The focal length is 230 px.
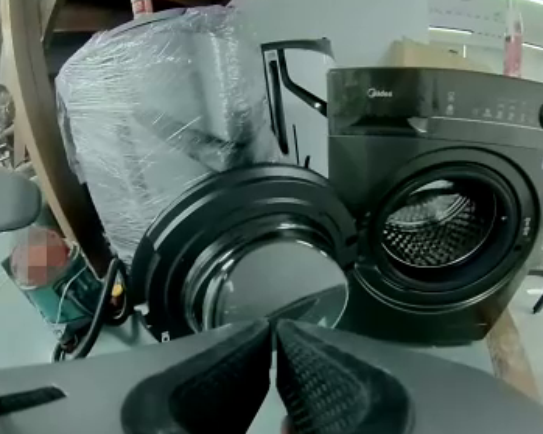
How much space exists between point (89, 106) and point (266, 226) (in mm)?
667

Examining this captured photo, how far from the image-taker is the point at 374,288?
0.633m

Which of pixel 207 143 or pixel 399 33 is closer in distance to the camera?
pixel 207 143

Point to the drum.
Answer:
(441,227)

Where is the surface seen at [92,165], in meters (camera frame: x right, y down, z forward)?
(-0.617, -0.172, 0.687)

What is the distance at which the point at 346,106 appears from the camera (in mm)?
431

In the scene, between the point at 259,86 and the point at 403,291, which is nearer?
the point at 403,291

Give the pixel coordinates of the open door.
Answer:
[240,259]

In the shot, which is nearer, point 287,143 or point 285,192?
point 285,192

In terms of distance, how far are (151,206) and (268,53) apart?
1.032 metres

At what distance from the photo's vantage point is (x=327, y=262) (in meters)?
0.371

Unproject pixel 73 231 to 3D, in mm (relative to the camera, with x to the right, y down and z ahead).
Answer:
(-1019, 81, 1010)

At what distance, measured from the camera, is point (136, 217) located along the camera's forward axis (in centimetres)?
72.6

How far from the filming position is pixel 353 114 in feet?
1.419

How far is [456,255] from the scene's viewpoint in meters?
0.614

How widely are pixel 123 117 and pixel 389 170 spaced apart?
69.7 cm

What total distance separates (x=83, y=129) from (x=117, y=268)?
21.37 inches

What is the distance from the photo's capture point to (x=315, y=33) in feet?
4.563

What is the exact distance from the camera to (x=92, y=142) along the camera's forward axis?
25.00 inches
